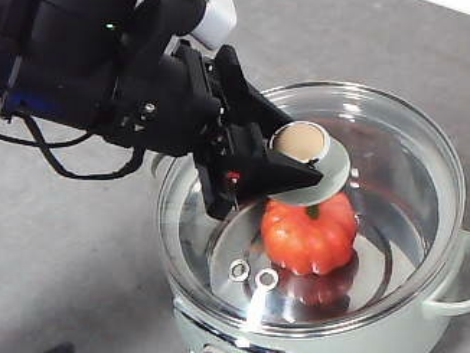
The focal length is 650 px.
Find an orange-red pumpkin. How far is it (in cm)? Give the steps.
Position in the image: (310, 237)
Edges: (262, 241), (357, 231)
Apparent size = sqrt((357 - 262)^2 + (241 - 231)^2) = 96 px
Physical size ≈ 7.9 cm
Depth = focal length * physical size / apparent size = 650 * 7.9 / 96 = 53.5 cm
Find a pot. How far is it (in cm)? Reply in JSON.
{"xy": [384, 340], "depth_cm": 46.0}
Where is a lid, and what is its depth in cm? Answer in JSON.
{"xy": [405, 180], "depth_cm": 56.5}
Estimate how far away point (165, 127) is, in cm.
39.8
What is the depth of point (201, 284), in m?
0.476
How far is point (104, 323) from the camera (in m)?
0.611
